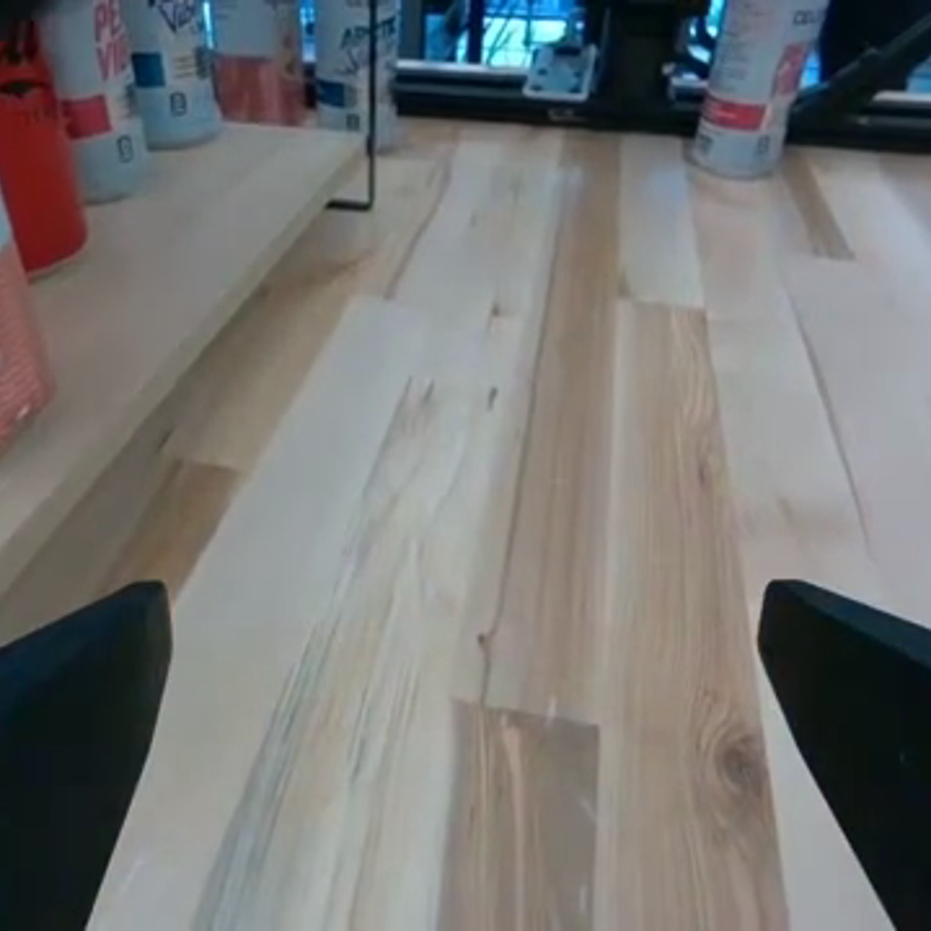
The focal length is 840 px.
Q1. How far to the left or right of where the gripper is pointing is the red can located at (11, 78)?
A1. left: 5.8 inches

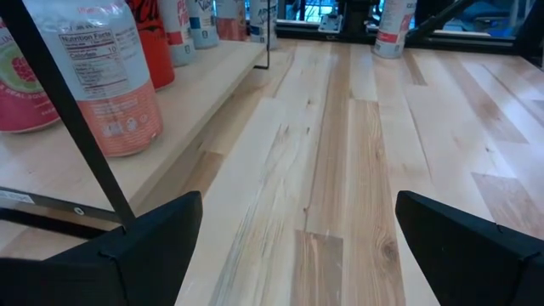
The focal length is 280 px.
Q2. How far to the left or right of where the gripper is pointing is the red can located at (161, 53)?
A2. left: 5.7 inches

